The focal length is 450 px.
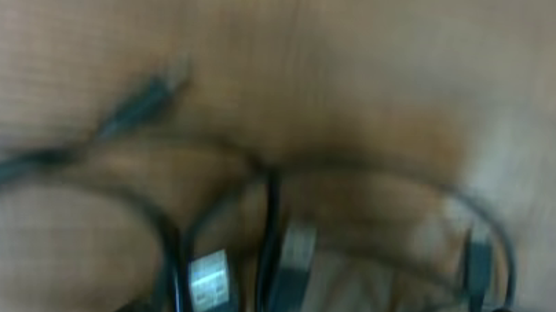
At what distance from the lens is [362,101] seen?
0.546 ft

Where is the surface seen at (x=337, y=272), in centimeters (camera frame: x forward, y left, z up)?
(17.3, -2.4, -4.6)

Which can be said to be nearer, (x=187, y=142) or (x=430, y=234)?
(x=187, y=142)

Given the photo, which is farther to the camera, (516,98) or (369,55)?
(516,98)

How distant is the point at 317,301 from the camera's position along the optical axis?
17.0cm

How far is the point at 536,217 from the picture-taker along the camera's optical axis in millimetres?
232

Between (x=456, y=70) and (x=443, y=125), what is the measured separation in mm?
24

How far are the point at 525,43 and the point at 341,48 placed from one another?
0.11 metres

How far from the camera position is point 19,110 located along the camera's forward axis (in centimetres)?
11.9

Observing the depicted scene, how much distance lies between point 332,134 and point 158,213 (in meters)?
0.07

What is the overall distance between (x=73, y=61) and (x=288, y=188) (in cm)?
7.5

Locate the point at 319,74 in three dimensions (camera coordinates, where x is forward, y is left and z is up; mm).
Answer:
(156, -15, 28)

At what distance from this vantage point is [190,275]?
0.14m

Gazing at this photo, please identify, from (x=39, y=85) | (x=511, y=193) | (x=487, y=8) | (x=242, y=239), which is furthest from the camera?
(x=511, y=193)

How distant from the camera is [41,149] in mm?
122

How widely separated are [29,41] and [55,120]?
2.0cm

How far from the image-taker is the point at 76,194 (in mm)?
127

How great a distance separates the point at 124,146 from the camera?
131mm

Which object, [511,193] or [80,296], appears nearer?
[80,296]

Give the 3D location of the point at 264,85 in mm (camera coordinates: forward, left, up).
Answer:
(147, 4, 23)

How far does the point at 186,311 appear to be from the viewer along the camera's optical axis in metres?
0.15

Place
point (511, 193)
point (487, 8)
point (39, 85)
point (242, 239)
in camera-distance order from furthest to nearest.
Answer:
point (511, 193), point (487, 8), point (242, 239), point (39, 85)
